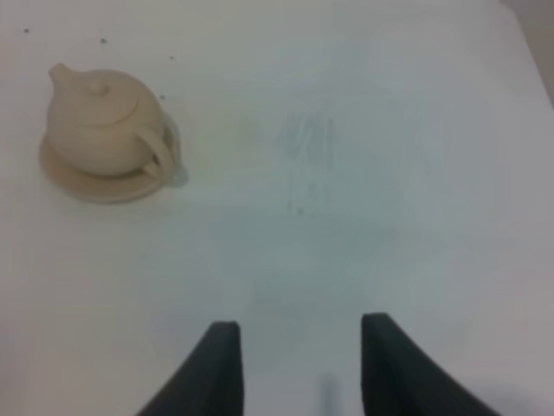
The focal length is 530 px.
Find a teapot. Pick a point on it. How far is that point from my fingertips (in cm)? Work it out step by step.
Where the fingertips would meet: pixel (289, 339), depth ≈ 12.0 cm
Teapot: pixel (105, 121), depth ≈ 39.9 cm
Ahead = object depth - fingertip depth = 39.9 - 12.0 = 27.9 cm
Right of the fingertips ≈ -13.3 cm
Down from the fingertips ≈ -9.5 cm
Total distance = sqrt(ahead^2 + right^2 + down^2) = sqrt(27.9^2 + (-13.3)^2 + (-9.5)^2) = 32.3 cm
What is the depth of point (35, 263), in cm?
38.0
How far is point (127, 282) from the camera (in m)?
0.38
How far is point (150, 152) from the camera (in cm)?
43.1
